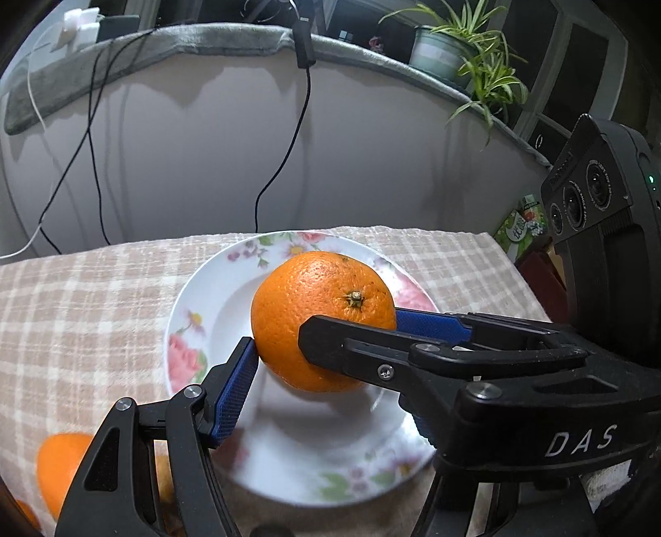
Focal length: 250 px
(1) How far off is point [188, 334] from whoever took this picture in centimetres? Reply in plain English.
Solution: It's about 12.2cm away.
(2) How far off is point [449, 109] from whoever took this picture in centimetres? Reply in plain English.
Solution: It's about 32.6cm away.
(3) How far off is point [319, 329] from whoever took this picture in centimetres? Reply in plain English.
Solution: It's about 9.1cm away.
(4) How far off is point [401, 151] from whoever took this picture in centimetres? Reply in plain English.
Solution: It's about 38.0cm away.
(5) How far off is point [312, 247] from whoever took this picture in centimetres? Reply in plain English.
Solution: It's about 19.2cm away.
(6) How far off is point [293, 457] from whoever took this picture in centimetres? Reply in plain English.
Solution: It's about 10.3cm away.
